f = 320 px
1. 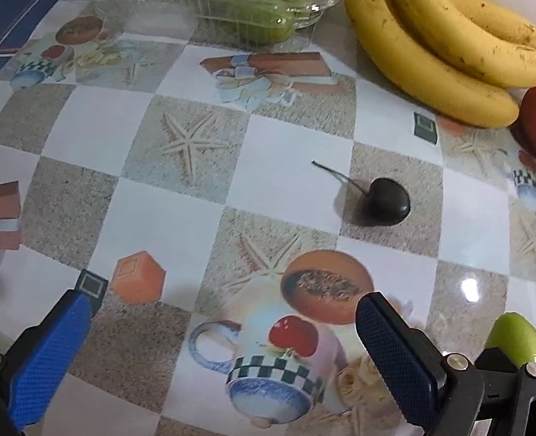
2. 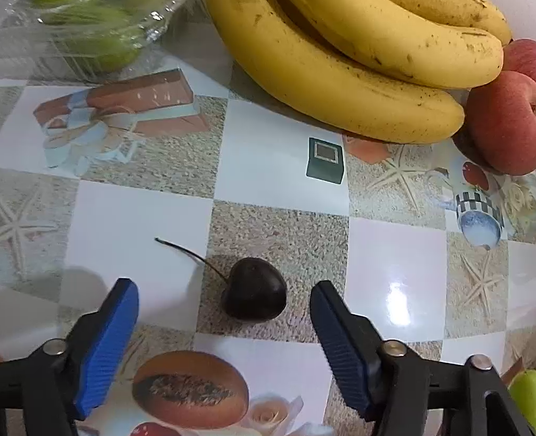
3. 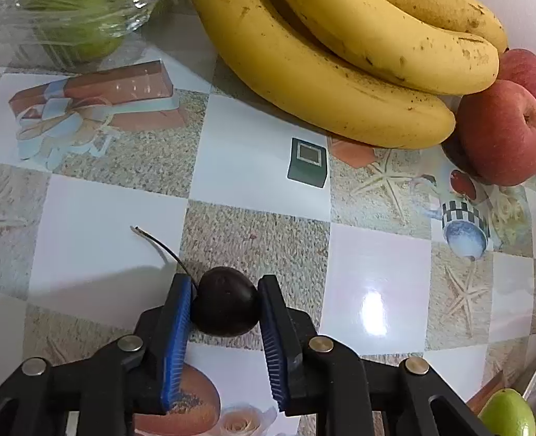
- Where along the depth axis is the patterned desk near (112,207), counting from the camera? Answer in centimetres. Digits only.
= 12.6
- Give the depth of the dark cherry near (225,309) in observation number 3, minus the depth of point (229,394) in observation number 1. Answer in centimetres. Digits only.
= -3.8
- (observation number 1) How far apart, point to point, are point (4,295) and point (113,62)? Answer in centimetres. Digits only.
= 18.6
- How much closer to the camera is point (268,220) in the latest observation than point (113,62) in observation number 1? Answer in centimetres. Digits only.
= 5.9
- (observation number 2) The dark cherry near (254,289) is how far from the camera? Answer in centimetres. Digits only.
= 12.1
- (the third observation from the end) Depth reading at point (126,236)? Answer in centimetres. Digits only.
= 16.5
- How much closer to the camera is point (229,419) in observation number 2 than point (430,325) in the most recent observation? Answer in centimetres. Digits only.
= 2.8
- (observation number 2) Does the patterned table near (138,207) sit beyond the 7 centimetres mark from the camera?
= yep
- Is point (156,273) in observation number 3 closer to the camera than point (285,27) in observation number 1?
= yep
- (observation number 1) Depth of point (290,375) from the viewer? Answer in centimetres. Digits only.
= 15.2
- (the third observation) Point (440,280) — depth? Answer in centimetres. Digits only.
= 16.0
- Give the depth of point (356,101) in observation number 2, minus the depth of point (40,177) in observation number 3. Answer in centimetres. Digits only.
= 2.7
